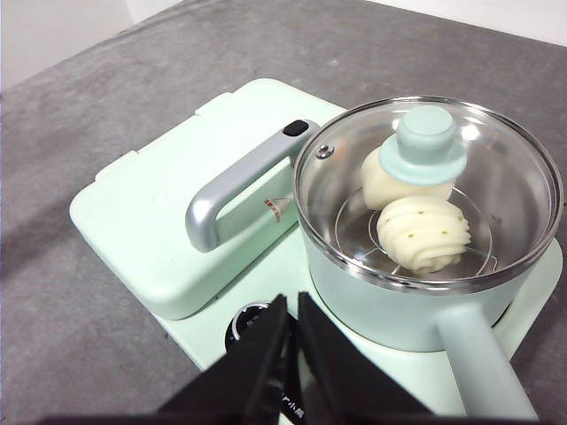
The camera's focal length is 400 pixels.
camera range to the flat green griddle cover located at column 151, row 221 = 32.4 centimeters
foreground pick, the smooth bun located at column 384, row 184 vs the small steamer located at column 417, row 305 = the small steamer
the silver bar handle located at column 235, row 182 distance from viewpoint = 29.0 centimeters
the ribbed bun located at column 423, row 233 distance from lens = 24.8 centimeters
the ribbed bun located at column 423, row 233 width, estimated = 5.6 centimeters
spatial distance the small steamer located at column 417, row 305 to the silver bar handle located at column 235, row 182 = 15.0 centimeters
